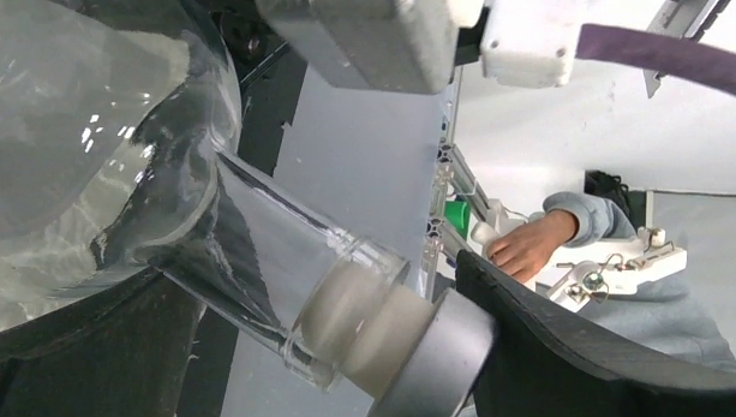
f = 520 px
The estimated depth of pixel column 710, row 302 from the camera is 2.282 meters.
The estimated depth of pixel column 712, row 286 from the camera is 2.294 meters.
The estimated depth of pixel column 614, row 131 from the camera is 1.849 meters.
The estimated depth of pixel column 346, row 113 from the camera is 0.529 meters.
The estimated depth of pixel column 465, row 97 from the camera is 1.769 meters.
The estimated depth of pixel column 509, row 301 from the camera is 0.104 meters.
